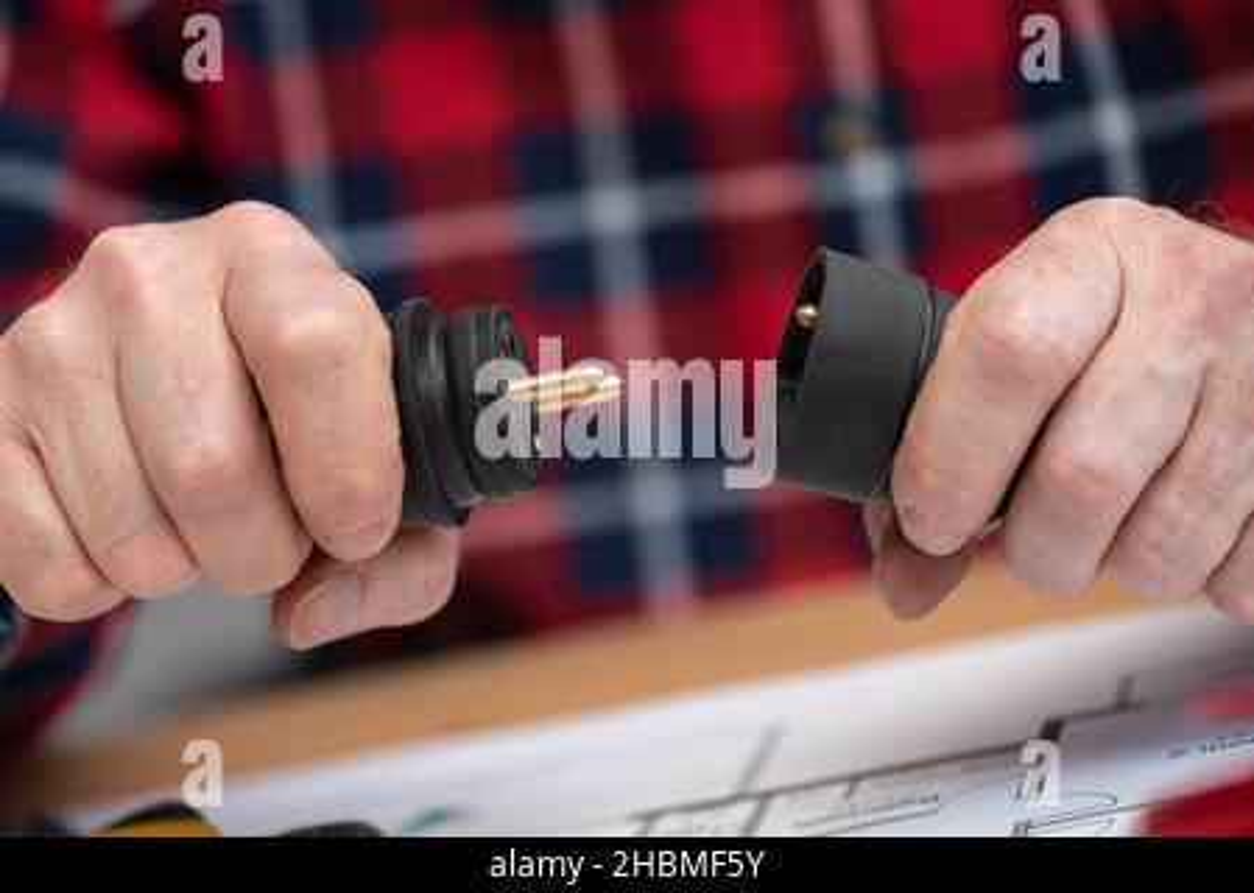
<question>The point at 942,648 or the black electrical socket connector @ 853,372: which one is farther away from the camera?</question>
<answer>the point at 942,648</answer>
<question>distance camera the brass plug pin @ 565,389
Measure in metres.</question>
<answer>around 0.412m</answer>
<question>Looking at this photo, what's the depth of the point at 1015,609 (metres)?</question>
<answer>around 0.550m</answer>
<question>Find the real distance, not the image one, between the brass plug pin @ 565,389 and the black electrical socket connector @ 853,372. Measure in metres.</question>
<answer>around 0.050m</answer>
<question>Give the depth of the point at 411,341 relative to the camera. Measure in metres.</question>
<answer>around 0.412m</answer>
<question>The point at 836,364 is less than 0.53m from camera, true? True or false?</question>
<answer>true</answer>
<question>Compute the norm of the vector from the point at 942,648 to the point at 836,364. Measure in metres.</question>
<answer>around 0.154m</answer>
